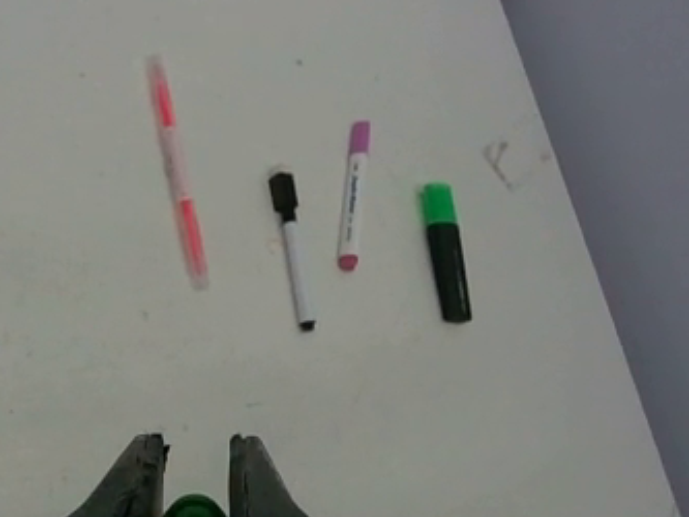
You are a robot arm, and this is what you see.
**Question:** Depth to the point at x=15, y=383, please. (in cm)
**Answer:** ~37.4 cm.

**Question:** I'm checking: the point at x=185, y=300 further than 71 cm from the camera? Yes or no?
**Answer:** No.

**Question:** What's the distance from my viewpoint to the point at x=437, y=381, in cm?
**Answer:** ~56.3 cm.

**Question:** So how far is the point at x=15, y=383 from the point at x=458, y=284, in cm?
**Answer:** ~32.8 cm.

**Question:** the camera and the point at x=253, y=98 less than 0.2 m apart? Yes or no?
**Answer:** No.

